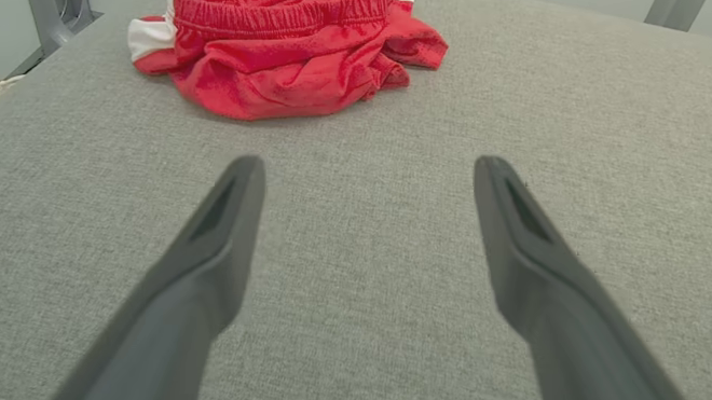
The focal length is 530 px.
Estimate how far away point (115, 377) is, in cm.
6.2
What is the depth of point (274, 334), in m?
0.228
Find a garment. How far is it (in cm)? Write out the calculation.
Position in the image: (283, 38)
Opposite edges: (130, 47), (430, 27)
Span in pixels = √((430 − 130)² + (47 − 27)²) = 301 px
True span ≈ 20.1 cm
Depth = focal length × true span ÷ span in pixels = 530 × 20.1 ÷ 301 = 35.4 cm
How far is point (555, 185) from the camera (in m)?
0.303
